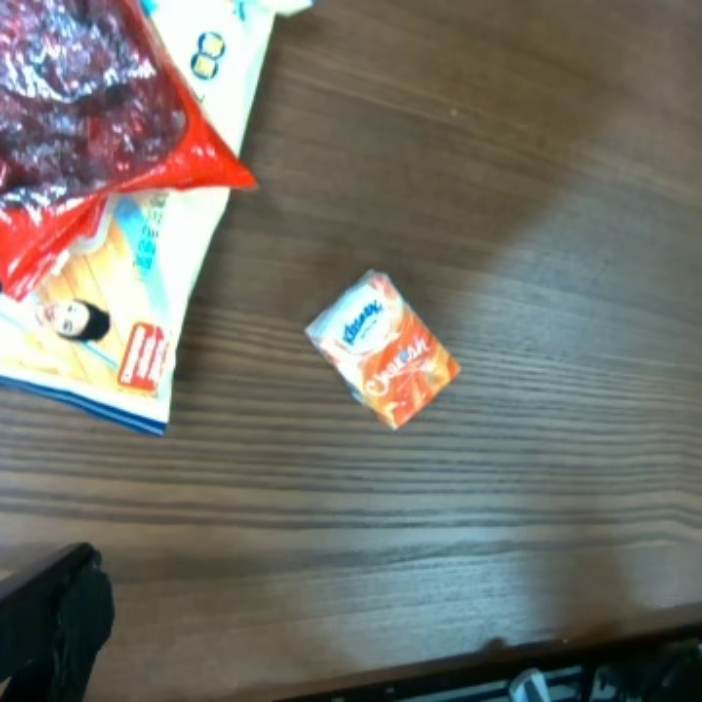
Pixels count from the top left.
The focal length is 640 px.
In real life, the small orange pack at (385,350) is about 7.5 cm long.
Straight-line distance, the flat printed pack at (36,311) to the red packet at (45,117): 7.2 cm.
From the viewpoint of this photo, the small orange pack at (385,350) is 33.1 cm away.
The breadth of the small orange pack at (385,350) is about 5.1 cm.
